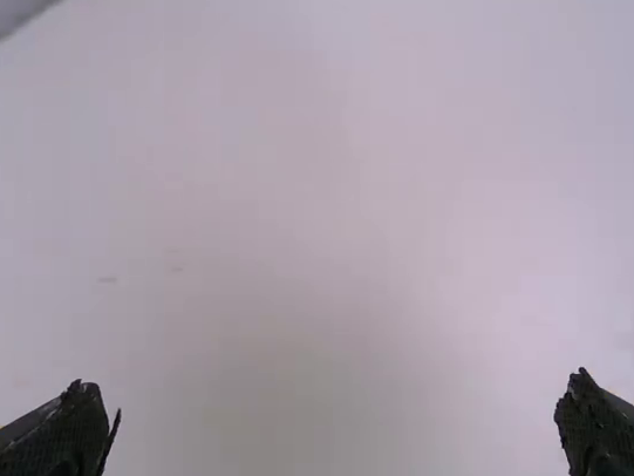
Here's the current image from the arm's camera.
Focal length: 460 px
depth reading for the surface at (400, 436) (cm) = 21.7
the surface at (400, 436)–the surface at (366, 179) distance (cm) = 12.8
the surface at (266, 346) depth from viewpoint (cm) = 23.3
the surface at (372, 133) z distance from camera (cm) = 24.3
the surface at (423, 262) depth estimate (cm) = 22.8
